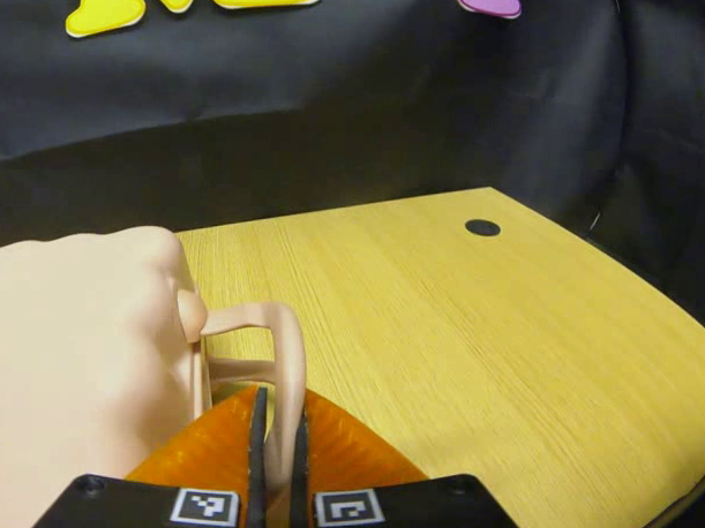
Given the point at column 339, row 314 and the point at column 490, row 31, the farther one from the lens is the point at column 490, row 31.
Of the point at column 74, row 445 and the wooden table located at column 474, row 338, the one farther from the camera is the wooden table located at column 474, row 338.
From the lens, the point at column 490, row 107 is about 19.0 inches away.
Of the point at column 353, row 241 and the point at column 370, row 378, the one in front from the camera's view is the point at column 370, row 378.
